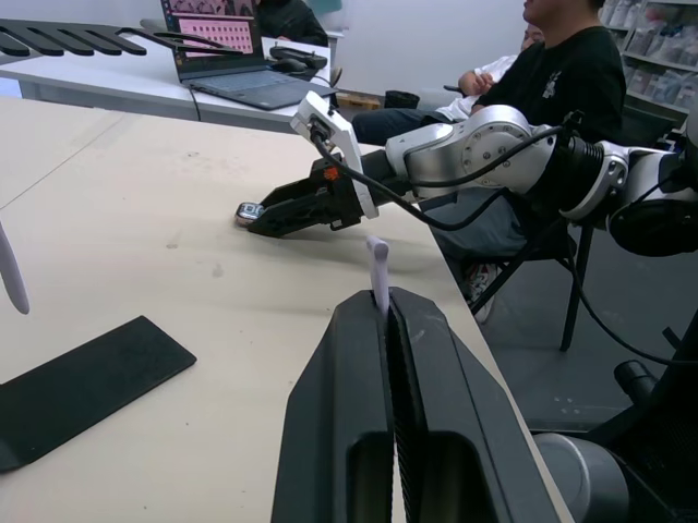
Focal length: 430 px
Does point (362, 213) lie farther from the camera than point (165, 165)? no
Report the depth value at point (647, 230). about 13.0 inches
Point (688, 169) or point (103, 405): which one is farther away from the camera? point (688, 169)
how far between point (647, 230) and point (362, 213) about 9.0 inches
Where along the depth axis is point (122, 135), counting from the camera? about 22.8 inches
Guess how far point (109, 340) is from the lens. about 10.2 inches
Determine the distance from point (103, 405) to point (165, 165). about 14.2 inches
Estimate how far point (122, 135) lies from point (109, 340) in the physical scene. about 16.5 inches
